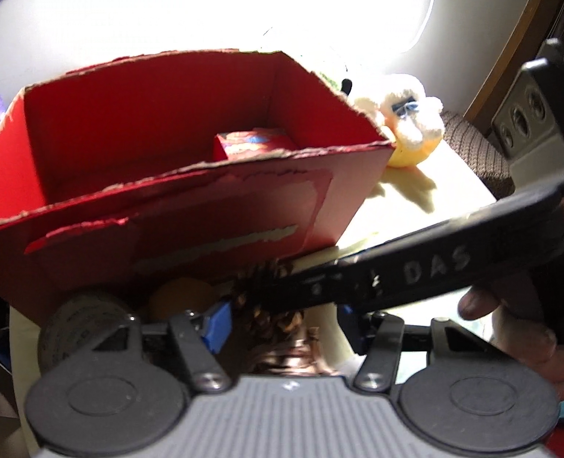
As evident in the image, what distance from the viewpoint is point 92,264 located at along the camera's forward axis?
13.2 cm

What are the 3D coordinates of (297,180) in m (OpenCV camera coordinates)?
(0.010, -0.029, 0.165)

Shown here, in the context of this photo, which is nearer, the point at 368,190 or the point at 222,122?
the point at 368,190

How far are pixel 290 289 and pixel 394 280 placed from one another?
0.061 meters

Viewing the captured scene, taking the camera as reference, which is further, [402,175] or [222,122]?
[402,175]

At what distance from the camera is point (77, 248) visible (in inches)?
4.52

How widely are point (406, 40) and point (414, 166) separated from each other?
0.688 m

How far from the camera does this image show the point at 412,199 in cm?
36.5

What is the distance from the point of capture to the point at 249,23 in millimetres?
560

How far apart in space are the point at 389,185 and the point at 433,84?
38.49 inches

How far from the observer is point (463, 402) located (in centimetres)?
4.4

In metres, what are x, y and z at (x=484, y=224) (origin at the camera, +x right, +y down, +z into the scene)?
(0.055, -0.002, 0.059)

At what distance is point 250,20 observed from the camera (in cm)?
55.3

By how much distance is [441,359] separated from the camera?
0.063 meters

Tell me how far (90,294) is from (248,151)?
0.201 m

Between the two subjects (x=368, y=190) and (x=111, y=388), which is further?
(x=368, y=190)

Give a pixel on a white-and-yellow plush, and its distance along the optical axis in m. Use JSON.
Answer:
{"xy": [410, 126], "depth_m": 0.331}

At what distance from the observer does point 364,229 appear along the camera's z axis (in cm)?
30.5
